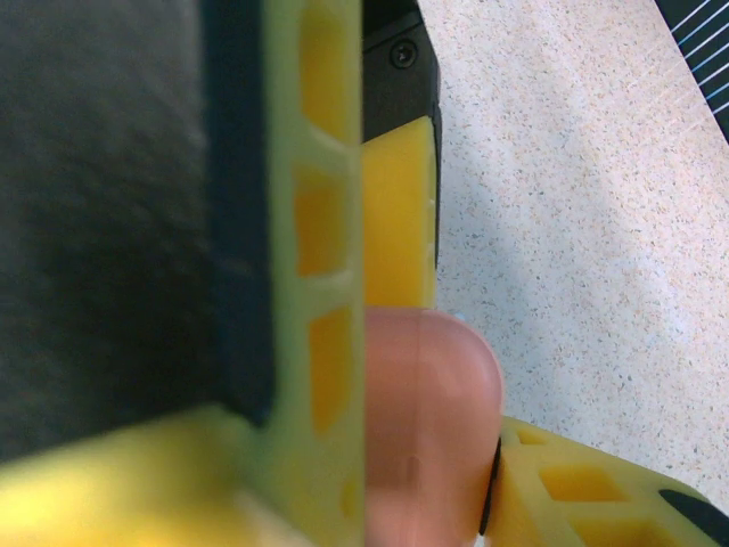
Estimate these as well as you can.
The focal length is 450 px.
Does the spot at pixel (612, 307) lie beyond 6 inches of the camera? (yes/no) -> yes
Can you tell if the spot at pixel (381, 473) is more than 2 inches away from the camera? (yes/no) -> yes
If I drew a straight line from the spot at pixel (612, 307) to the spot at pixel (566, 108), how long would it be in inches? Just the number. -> 7.8
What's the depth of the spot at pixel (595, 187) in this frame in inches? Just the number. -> 16.1
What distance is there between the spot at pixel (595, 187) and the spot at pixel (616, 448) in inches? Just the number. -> 8.9
